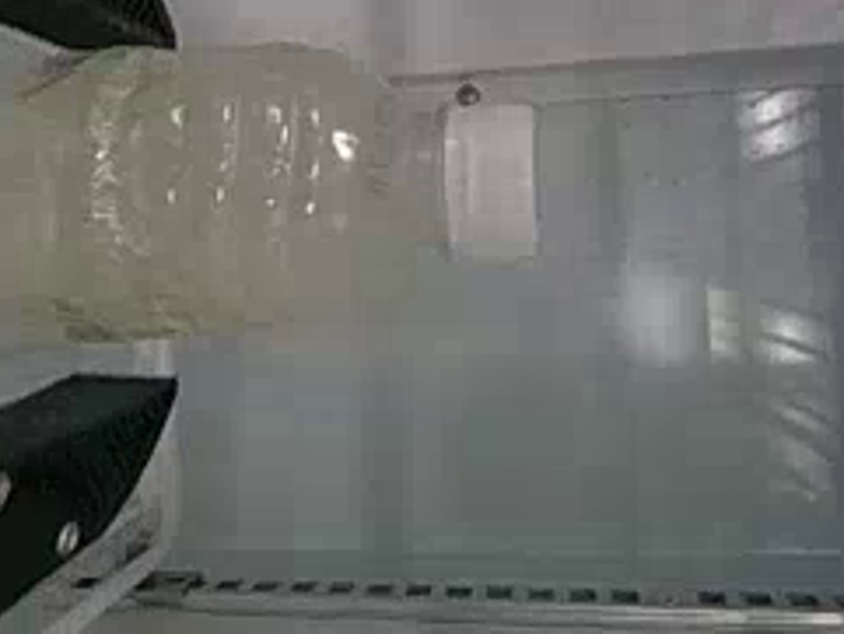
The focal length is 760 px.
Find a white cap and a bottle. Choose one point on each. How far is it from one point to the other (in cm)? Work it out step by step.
White cap: at (488, 131), depth: about 14.3 cm
Bottle: at (190, 190), depth: about 14.9 cm
Gap in the image plane: about 5.9 cm
Depth gap = 14.9 - 14.3 = 0.6 cm
Total distance = sqrt(gap in the image plane^2 + depth gap^2) = sqrt(5.9^2 + 0.6^2) = 5.9 cm
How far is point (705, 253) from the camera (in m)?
0.294
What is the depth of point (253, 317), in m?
0.152
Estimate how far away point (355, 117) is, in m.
0.156
